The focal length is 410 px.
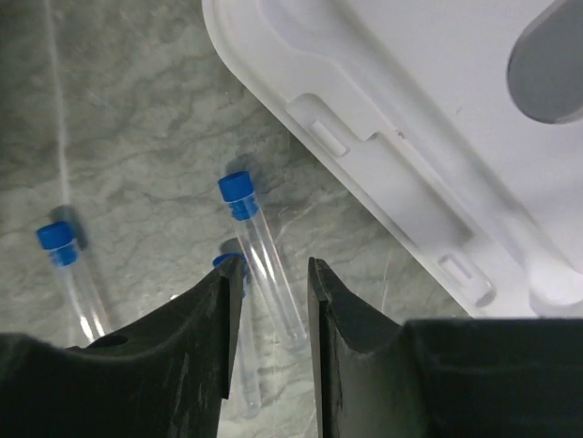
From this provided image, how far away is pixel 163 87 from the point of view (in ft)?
0.506

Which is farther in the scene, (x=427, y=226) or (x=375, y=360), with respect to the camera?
(x=427, y=226)

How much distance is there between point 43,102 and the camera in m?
0.158

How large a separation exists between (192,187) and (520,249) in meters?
0.131

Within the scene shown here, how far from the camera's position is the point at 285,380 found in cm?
19.9

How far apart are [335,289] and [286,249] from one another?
7.0 cm

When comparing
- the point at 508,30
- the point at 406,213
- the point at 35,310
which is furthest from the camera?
the point at 35,310

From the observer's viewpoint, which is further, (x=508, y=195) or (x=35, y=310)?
(x=35, y=310)

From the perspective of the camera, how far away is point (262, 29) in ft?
0.429

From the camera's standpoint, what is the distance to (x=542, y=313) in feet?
0.543

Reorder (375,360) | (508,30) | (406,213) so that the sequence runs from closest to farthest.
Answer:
(375,360), (508,30), (406,213)

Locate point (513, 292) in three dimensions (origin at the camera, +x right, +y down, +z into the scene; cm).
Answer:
(8.7, 2.9, 16.0)

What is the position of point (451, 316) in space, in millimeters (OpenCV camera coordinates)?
(74, 45, 189)

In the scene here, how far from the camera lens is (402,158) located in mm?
145

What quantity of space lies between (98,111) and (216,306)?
0.330ft

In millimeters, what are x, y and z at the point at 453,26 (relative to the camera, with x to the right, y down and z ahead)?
(52, -61, 128)

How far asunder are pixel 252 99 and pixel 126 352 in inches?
4.39

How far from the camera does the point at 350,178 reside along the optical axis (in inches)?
6.01

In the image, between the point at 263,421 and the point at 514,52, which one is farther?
the point at 263,421

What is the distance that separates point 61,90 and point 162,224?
64 millimetres

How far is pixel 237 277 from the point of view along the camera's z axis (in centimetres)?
14.9

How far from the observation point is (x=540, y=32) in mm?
128

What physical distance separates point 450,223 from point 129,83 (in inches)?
5.22
